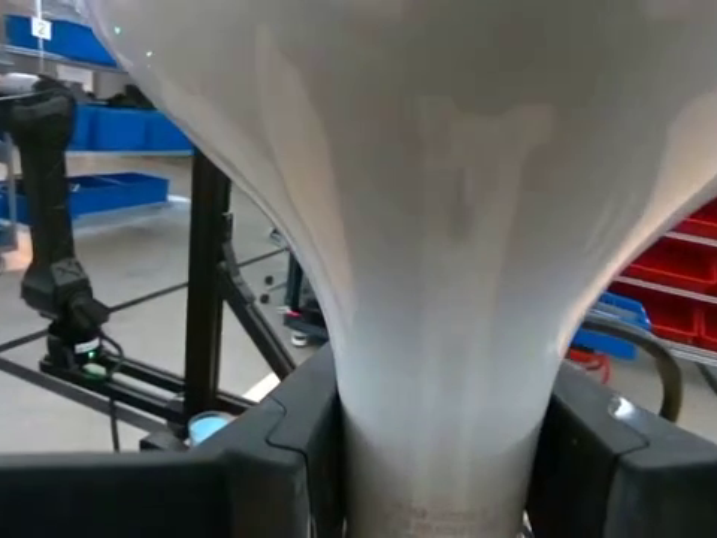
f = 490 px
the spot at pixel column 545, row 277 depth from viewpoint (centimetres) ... 6.1
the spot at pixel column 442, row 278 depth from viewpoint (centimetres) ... 6.1
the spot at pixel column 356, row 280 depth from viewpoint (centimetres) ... 6.5
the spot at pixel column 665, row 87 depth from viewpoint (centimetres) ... 4.9
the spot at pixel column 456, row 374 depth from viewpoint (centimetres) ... 6.5
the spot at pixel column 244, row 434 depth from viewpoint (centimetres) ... 6.2
